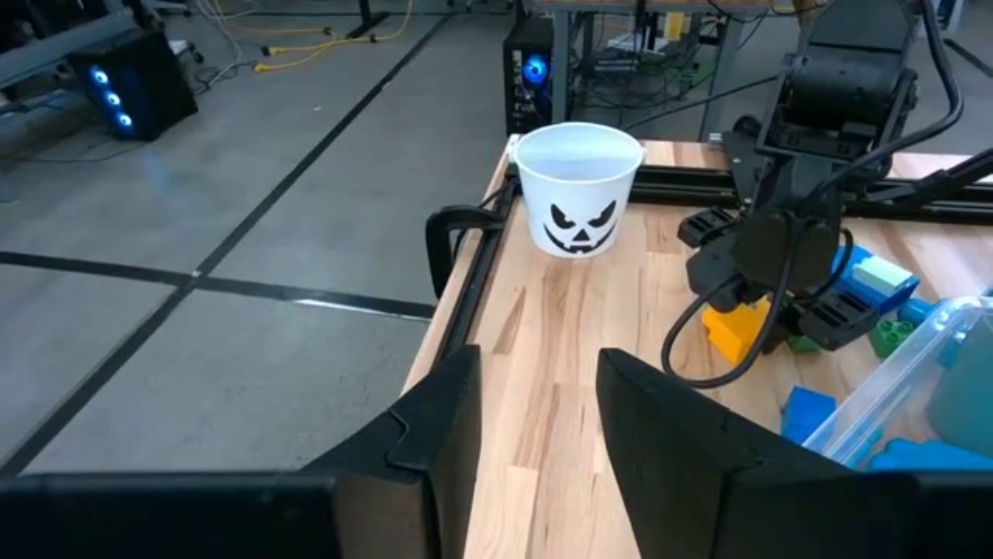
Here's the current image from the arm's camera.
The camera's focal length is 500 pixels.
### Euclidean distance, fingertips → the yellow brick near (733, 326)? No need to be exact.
My estimate: 0.43 m.

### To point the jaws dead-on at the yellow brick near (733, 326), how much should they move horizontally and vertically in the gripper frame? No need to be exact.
You'd move 0.21 m right and 0.15 m down.

